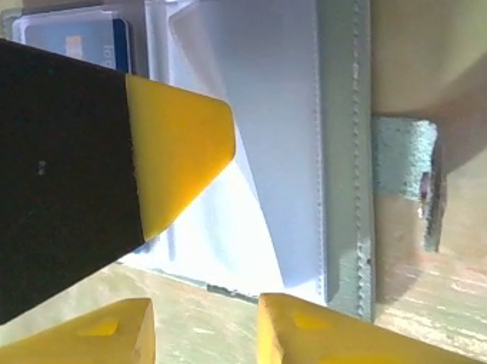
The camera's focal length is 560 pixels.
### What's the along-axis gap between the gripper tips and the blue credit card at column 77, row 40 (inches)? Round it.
That'd be 5 inches.

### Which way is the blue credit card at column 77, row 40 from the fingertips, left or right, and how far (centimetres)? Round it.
Should be 5 centimetres to the left.

